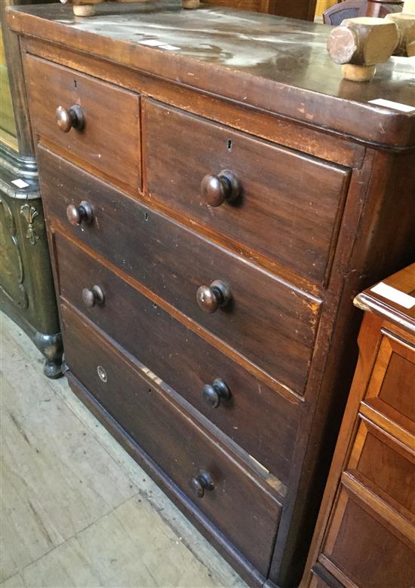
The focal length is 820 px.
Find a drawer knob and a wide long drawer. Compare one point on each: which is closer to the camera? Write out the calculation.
Drawer knob: at (219, 188), depth ≈ 148.3 cm
Wide long drawer: at (188, 269), depth ≈ 171.9 cm
Depths: 148.3 < 171.9
Closer to the camera: drawer knob
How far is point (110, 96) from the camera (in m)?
1.723
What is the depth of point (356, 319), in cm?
146.2
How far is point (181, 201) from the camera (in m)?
1.657
